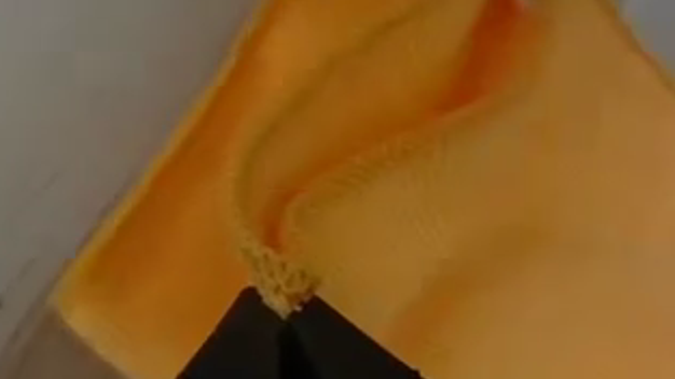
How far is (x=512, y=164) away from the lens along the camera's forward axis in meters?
0.182

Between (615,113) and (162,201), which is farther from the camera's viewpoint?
(615,113)

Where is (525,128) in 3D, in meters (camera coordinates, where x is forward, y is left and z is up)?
(0.185, -0.046, 0.015)

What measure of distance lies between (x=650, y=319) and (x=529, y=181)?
4.7 cm

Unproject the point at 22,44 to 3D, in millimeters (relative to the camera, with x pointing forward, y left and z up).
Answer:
(148, 70, 33)

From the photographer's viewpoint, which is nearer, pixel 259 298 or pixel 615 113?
pixel 259 298

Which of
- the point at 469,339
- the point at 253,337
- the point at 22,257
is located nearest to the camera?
the point at 253,337

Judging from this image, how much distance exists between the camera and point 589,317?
0.185 metres

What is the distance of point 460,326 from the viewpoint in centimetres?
17.0

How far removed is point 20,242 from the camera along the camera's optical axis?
0.140 metres

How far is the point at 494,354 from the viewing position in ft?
0.564

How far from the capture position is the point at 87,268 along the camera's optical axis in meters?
0.140

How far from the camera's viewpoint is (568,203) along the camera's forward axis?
0.620ft

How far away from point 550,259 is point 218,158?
0.286 ft

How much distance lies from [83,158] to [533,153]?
0.111m

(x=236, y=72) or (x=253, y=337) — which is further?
(x=236, y=72)

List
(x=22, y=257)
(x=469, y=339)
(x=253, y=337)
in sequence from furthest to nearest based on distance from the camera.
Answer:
(x=469, y=339) → (x=22, y=257) → (x=253, y=337)

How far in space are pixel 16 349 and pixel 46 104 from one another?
2.12 inches

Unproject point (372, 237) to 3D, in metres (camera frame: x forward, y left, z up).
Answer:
(0.159, -0.007, -0.011)

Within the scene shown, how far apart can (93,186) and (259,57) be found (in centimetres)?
4.9

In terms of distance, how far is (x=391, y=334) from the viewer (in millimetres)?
160

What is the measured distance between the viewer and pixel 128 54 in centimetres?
15.7

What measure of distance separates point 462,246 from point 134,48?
0.090 m
